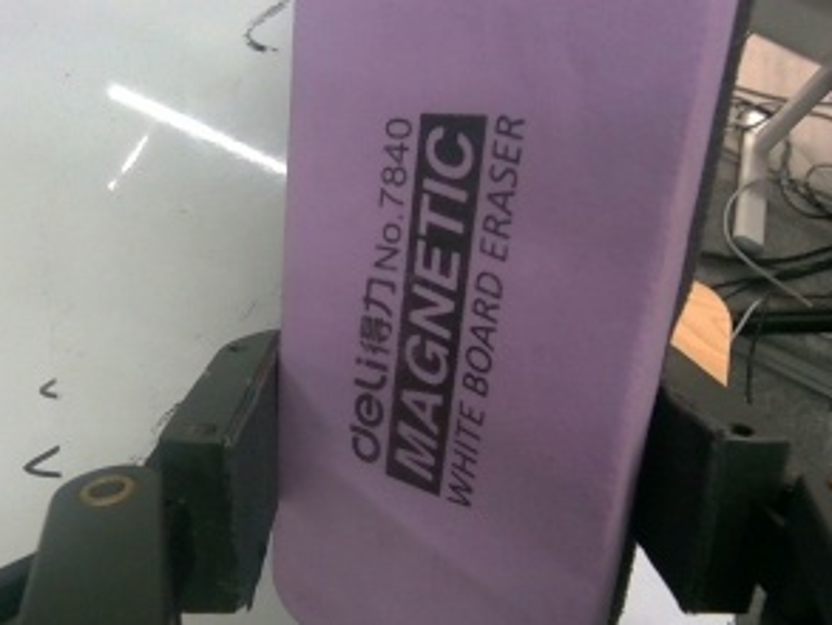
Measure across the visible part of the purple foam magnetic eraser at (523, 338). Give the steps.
Real size: about 4.7 cm
Endpoints: (284, 327), (664, 345)
Size in pixels = sqrt((664 - 284)^2 + (345 - 327)^2) = 380 px
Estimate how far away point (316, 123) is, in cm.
7.6
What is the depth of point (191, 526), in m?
0.070
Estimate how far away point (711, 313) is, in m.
0.411
